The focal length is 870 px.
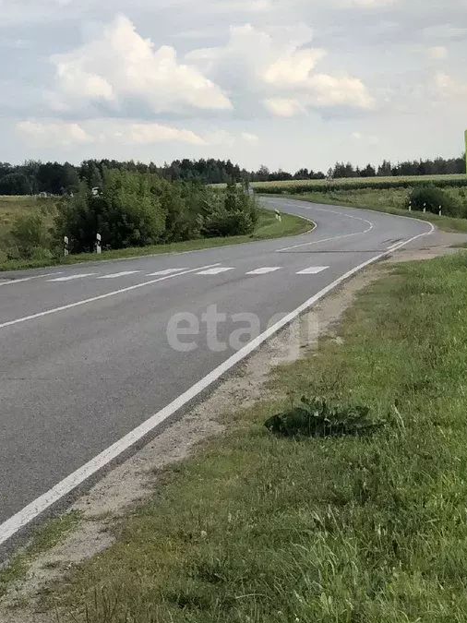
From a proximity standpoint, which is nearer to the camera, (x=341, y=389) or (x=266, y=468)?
(x=266, y=468)

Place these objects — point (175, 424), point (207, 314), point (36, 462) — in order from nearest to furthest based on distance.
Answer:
point (36, 462) < point (175, 424) < point (207, 314)

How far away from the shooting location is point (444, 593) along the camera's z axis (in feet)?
11.3

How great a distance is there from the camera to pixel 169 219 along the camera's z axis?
46.1 metres

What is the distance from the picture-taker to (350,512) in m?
4.50

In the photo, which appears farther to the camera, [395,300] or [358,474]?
[395,300]

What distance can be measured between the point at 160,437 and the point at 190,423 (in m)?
0.48

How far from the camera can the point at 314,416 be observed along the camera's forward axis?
641 centimetres

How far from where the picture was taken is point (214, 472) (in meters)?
5.76

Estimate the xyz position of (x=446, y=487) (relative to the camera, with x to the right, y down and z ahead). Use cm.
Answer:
(117, 97, 475)

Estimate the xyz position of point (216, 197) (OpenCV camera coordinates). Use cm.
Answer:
(-100, -672, 5130)

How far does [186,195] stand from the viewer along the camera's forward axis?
51.5 metres

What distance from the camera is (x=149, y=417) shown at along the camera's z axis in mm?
7501

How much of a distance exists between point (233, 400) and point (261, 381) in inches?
31.1

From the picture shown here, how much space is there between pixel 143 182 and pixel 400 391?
37920 mm

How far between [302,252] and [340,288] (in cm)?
1226

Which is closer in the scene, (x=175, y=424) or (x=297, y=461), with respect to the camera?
(x=297, y=461)

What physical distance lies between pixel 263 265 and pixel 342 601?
818 inches

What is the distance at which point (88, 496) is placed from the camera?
5.55 metres

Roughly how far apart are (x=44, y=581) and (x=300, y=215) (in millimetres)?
67396

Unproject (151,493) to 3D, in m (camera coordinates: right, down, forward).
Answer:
(-0.52, 1.15, 5.51)

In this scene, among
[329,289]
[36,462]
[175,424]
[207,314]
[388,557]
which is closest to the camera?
[388,557]

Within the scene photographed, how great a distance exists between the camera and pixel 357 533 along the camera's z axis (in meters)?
4.23
